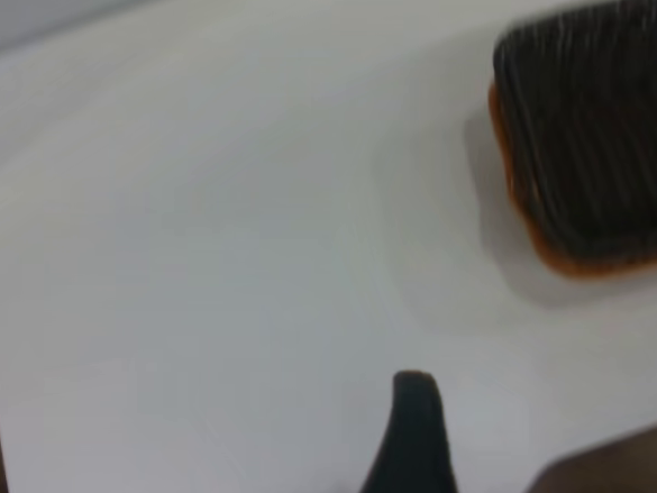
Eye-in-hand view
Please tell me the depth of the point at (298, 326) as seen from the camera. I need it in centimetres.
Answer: 61.9 centimetres
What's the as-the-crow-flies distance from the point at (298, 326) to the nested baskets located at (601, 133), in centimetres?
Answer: 31.4 centimetres
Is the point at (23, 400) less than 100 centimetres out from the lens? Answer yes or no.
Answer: yes
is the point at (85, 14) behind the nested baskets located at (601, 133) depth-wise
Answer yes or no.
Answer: yes
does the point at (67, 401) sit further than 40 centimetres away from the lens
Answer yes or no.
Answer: yes
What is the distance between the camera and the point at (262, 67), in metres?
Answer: 0.708 metres
